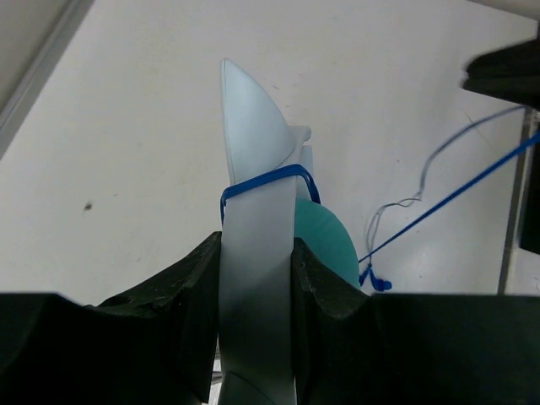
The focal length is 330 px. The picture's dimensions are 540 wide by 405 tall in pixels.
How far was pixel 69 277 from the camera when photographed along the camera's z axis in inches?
16.48

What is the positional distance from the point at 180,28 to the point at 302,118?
0.805 feet

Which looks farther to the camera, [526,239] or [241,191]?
[526,239]

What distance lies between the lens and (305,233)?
0.535ft

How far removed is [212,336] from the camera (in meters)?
0.123

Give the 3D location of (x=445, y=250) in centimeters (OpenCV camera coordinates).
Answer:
(23.4, 6.0, 44.1)

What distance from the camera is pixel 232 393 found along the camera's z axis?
11.9cm

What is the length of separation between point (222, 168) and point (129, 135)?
0.468ft

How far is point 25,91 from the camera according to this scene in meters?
0.489

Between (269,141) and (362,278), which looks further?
(362,278)

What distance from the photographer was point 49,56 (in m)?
0.504

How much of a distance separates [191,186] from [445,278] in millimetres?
358

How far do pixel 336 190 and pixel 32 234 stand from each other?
0.409m

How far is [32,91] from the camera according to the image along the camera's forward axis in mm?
488

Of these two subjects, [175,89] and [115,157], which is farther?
[175,89]

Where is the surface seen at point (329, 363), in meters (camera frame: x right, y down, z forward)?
(0.011, 0.029, 0.060)

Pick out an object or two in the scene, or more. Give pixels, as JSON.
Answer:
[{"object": "thin blue cable", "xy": [266, 179]}]

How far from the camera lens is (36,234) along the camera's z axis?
0.431 m
